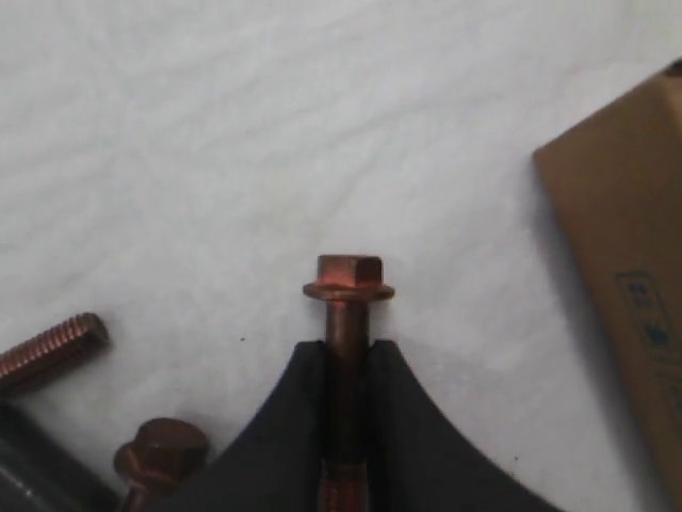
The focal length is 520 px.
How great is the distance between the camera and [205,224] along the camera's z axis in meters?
0.128

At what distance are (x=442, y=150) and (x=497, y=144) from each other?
0.014 m

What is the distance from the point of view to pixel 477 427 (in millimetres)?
127

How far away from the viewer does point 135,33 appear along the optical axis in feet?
0.427

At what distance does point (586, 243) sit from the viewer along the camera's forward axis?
118 millimetres

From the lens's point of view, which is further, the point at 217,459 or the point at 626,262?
the point at 626,262

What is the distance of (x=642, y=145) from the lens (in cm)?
9.2

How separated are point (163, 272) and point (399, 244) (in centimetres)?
5.8

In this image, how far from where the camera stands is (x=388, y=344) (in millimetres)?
112

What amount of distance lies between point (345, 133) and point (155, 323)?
0.066m

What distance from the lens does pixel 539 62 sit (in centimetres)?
13.4

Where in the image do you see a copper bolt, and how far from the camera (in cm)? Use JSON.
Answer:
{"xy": [346, 280], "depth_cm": 11.1}

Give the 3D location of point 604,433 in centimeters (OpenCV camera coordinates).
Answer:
(6.3, 4.9, 12.9)

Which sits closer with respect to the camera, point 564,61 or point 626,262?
point 626,262

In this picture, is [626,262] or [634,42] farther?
[634,42]

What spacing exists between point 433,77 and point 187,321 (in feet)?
0.283

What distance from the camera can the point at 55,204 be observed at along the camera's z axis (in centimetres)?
12.6

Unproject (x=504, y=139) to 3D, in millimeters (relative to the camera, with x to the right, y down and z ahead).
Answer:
(40, -24, 133)
